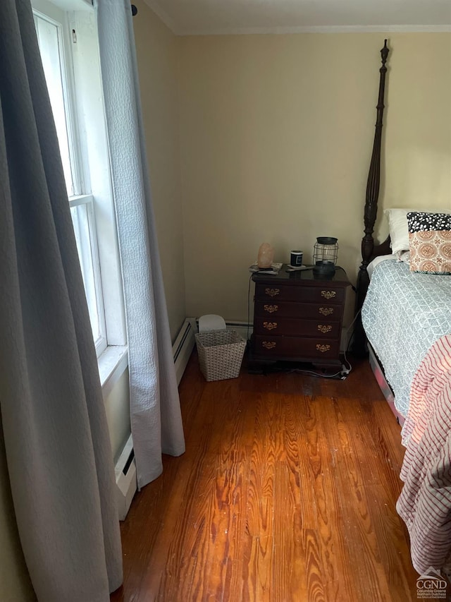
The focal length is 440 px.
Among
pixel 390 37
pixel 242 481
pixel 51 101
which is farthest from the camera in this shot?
pixel 390 37

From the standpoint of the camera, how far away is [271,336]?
2.77 meters

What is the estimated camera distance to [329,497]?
1818 millimetres

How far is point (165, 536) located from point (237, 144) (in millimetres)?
2284

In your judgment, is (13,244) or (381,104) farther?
(381,104)

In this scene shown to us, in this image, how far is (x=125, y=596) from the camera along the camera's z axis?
1412 millimetres

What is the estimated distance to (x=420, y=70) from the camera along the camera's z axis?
2.60m

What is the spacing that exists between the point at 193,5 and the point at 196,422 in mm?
2135

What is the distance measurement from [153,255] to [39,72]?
868 millimetres

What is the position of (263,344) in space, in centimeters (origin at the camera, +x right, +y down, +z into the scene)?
(24, 27, 279)

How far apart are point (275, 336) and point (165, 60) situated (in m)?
1.73

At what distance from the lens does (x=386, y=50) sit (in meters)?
2.55

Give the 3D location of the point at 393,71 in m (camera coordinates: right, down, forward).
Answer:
(1.01, -1.37, 2.62)

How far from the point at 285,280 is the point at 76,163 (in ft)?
4.73

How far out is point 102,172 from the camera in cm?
161

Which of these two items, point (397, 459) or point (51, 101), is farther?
point (397, 459)

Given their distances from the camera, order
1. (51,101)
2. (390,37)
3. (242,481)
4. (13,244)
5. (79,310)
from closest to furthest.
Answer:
1. (13,244)
2. (79,310)
3. (51,101)
4. (242,481)
5. (390,37)

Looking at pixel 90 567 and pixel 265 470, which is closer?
pixel 90 567

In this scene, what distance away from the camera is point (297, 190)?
114 inches

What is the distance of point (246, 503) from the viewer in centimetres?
178

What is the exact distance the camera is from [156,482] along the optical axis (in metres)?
1.89

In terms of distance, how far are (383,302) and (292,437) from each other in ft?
2.81

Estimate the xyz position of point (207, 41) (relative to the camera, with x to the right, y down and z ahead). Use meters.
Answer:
(-0.11, -1.60, 2.69)
